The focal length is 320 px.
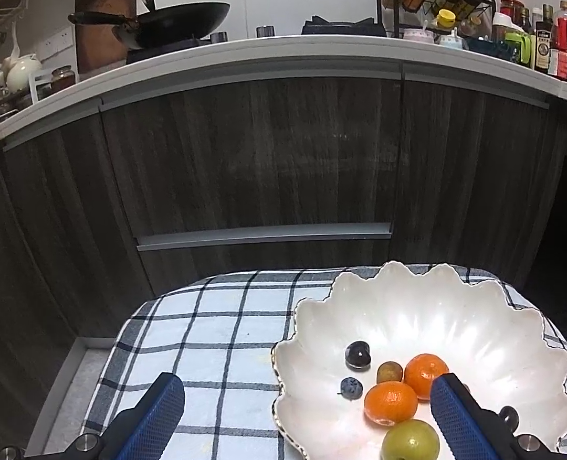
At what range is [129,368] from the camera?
0.320 meters

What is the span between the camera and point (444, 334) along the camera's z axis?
31.7cm

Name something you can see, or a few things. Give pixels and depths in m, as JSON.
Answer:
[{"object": "checked cloth", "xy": [217, 350], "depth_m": 0.343}, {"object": "shell-shaped white dish", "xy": [442, 308], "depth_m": 0.327}]

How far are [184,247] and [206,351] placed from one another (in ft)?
1.365

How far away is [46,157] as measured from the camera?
0.603 meters

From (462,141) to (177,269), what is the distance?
27.66 inches

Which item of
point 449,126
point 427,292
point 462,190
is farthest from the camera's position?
point 462,190

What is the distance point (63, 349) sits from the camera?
2.669ft

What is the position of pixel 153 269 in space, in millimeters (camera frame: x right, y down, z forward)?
(-324, 88, 755)

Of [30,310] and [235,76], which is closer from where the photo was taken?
[235,76]

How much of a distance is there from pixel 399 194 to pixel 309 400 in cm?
49.9

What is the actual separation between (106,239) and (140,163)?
0.739 ft

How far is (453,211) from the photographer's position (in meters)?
0.650

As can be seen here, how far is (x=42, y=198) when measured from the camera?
65.4 centimetres

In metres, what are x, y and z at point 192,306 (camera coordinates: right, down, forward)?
(-0.123, 0.099, 0.412)

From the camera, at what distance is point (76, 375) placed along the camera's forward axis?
845mm

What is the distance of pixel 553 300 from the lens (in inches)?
22.11

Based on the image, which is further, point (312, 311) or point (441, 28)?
point (441, 28)
